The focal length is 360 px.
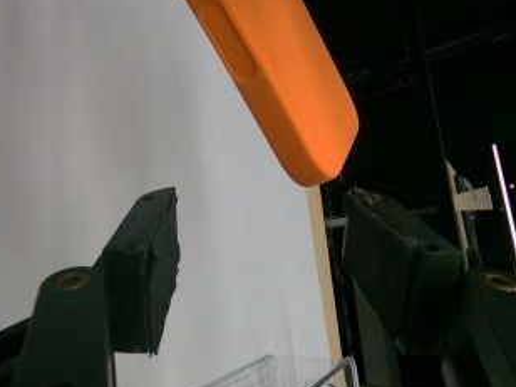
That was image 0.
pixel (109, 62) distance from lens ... 22.9 centimetres.
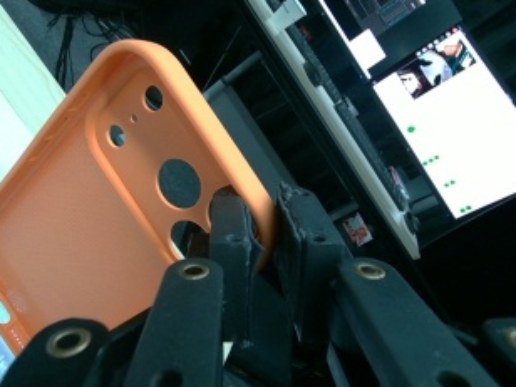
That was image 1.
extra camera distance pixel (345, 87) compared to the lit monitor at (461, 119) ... 42.7 centimetres.
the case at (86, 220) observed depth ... 12.7 centimetres.
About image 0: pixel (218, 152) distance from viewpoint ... 31.5 centimetres.
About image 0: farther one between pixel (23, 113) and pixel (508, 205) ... Pixel (508, 205).
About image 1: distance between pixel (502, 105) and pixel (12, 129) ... 141.3 centimetres.
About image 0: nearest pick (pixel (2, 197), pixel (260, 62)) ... Pixel (260, 62).
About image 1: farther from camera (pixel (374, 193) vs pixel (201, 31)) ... Pixel (201, 31).
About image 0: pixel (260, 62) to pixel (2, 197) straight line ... 13.9 centimetres.
